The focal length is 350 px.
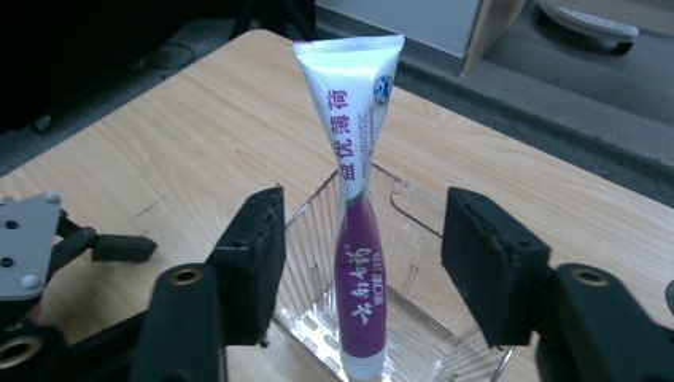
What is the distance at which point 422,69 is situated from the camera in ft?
4.62

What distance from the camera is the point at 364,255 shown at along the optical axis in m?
0.17

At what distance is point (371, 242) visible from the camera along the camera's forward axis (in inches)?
6.59

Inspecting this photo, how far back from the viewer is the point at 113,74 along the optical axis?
1397mm

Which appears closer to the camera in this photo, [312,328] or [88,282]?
[312,328]

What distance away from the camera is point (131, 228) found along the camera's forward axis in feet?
0.98

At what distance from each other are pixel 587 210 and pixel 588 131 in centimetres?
109.9

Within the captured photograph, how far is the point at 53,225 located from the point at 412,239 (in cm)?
18.8

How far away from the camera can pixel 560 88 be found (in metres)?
1.30

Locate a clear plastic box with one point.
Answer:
[318,231]

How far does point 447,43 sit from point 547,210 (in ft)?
3.95

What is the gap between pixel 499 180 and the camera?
321mm

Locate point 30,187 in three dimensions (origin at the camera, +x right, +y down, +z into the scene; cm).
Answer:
(-29.6, -0.4, 33.3)

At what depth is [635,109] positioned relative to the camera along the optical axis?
1217 millimetres

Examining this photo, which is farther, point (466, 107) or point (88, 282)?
point (466, 107)

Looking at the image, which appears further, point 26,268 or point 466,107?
point 466,107

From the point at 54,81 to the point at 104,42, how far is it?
22.7 cm

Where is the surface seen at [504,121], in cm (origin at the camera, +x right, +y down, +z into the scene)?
(60.1, -24.6, 123.0)
